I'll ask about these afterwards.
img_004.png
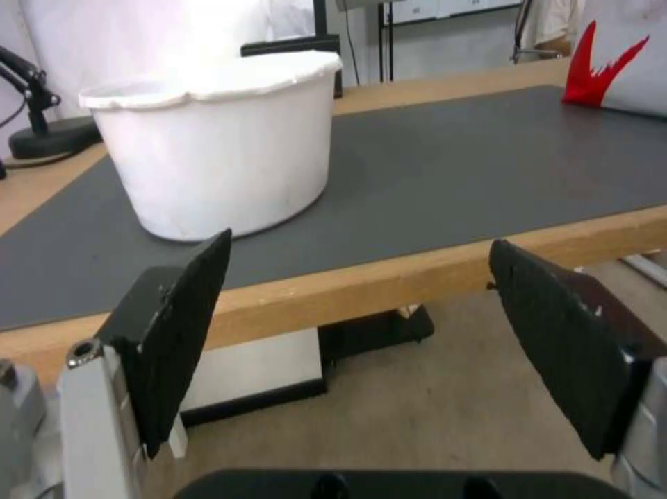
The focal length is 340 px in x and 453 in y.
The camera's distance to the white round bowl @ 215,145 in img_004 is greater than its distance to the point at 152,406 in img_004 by 16.7 cm.
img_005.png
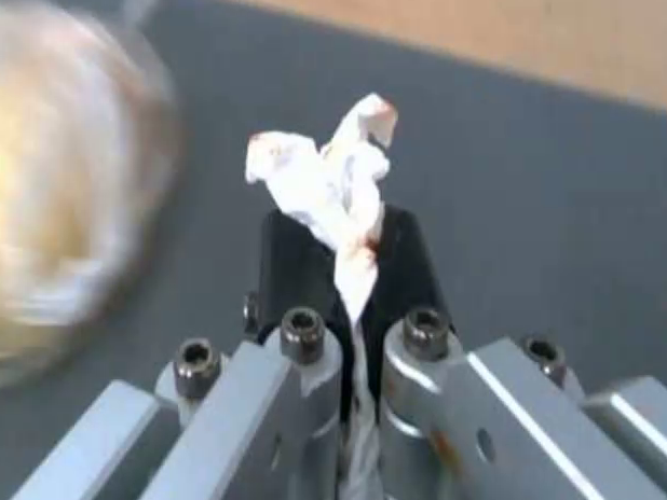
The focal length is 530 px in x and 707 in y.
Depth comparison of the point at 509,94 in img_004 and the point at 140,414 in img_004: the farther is the point at 509,94 in img_004.
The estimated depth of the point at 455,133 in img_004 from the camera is 46.7 cm.
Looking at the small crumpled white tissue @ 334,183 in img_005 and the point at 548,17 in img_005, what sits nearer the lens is the small crumpled white tissue @ 334,183 in img_005.
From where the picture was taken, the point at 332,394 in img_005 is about 9.4 cm away.
